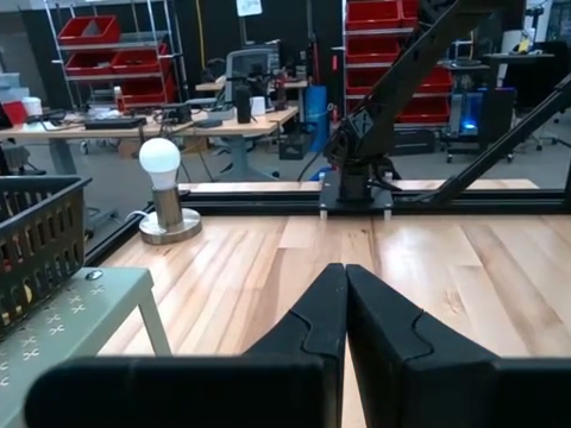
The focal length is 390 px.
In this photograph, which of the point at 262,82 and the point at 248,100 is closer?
the point at 248,100

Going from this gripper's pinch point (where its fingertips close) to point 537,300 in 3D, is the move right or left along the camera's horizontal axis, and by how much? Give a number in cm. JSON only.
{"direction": "right", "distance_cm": 26.2}

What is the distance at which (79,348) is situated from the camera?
17.7cm

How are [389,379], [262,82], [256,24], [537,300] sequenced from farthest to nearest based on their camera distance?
[256,24], [262,82], [537,300], [389,379]

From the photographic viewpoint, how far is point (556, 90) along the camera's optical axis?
0.544 m

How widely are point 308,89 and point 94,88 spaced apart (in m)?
2.626

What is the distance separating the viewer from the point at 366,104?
1.859 feet

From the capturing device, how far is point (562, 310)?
0.385m

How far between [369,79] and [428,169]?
1.381 m

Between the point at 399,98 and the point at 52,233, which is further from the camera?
the point at 399,98

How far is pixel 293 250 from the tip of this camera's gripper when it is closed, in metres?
0.454

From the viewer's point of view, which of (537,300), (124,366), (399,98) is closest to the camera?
(124,366)

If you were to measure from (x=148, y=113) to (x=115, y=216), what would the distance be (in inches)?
37.88

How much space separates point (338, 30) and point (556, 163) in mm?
2339

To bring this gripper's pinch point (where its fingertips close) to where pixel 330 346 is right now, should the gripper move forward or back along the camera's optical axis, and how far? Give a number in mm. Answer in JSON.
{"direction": "back", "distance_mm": 47}

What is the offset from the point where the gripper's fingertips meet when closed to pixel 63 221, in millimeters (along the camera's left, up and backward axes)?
(133, 16, -99)

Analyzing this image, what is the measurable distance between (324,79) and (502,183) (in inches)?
138.78

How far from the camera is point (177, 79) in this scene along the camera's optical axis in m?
4.534

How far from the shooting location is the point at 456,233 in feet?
1.858

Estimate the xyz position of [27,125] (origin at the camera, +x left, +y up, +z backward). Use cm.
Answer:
(142.0, 49.0, -221.6)

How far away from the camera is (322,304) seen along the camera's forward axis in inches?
3.05

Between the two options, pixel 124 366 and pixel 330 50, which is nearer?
pixel 124 366

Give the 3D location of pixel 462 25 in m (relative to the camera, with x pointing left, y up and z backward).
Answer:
(-0.197, 0.211, -0.416)

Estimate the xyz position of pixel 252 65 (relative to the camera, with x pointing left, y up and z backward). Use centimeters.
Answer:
(21.2, 98.0, -257.3)

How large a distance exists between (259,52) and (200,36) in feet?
6.990

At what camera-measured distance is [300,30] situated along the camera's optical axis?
404.7cm

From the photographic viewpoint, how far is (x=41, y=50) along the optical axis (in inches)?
182.72
